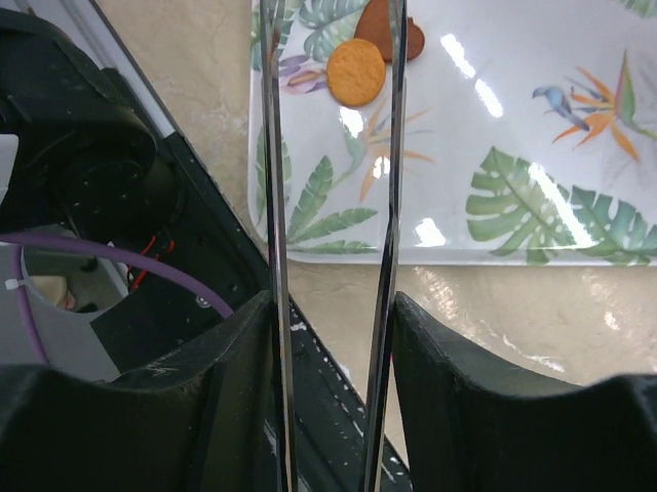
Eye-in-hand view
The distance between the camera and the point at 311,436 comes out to 272 mm.
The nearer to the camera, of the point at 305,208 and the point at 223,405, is the point at 223,405.
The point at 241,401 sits 93 mm from the camera.
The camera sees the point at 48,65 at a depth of 163 mm.
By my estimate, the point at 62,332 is 286 mm from the camera.
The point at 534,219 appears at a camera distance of 271 mm.
